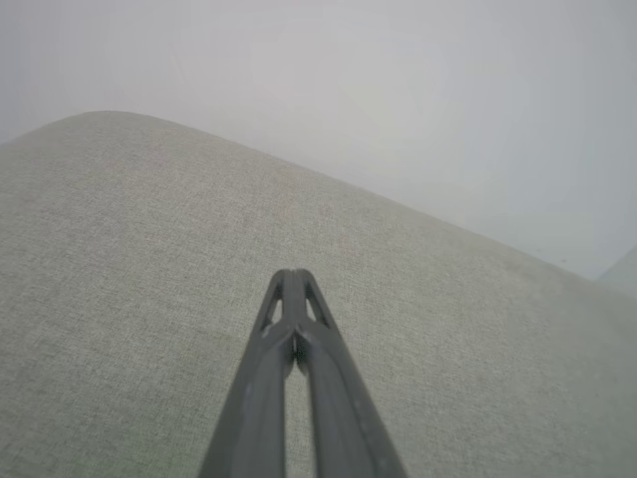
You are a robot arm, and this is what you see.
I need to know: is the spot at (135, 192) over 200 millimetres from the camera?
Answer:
yes
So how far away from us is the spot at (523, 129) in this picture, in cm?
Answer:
about 58.3 centimetres
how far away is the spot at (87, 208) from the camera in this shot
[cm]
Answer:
about 24.2 centimetres
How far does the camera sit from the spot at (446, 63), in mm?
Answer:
about 523 millimetres
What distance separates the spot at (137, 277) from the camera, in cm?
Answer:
about 20.7 centimetres
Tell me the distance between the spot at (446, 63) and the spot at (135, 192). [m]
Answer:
about 0.507 metres
